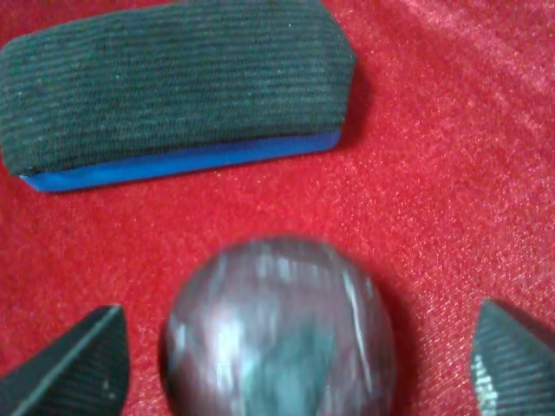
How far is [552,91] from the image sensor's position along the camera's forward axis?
0.19 m

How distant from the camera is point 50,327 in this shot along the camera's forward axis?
0.17m

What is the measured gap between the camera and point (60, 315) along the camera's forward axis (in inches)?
6.67

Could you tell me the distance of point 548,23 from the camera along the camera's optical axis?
0.20m

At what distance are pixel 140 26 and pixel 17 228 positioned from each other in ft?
0.27

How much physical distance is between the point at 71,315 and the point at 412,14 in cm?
16.8

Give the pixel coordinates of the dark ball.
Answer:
[277,329]

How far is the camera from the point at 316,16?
185mm

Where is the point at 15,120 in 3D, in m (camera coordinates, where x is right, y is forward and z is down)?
(-0.084, 0.172, -0.027)

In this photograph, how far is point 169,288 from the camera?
0.17 meters

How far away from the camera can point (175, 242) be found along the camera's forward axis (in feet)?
0.58

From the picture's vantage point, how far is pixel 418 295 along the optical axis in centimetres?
16.5

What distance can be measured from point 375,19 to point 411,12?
0.01m

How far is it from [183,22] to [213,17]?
0.01 metres

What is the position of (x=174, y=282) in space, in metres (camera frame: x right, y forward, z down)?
(-0.033, 0.172, 0.026)
